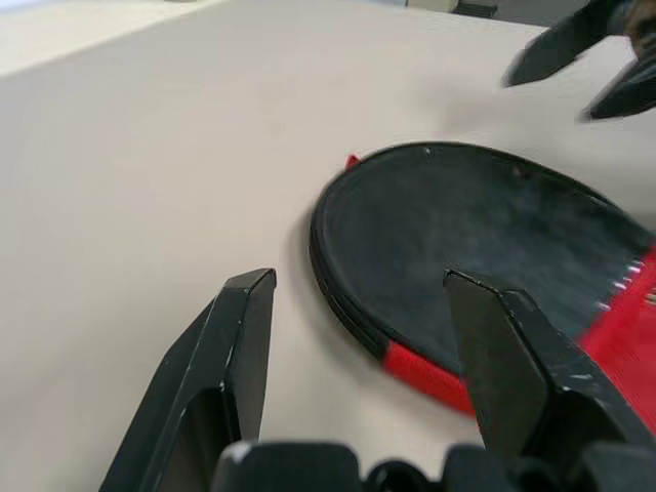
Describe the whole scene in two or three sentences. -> A flat black and red item with a rounded end lies on a pale, plain surface. Two dark gripper jaws reach in from the bottom of the view, one of them in front of the item. Another pair of dark, pointed gripper tips shows at the top right.
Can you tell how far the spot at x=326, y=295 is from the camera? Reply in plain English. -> The photo places the spot at x=326, y=295 at a depth of 18.9 centimetres.
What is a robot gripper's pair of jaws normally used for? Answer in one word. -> Grasping
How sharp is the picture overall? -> It is somewhat soft and grainy, with blur on the dark tips at the top right.
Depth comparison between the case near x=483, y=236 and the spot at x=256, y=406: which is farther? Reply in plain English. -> In terms of distance to the camera, between the case near x=483, y=236 and the spot at x=256, y=406 the larger belongs to the case near x=483, y=236.
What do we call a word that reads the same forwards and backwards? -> A palindrome
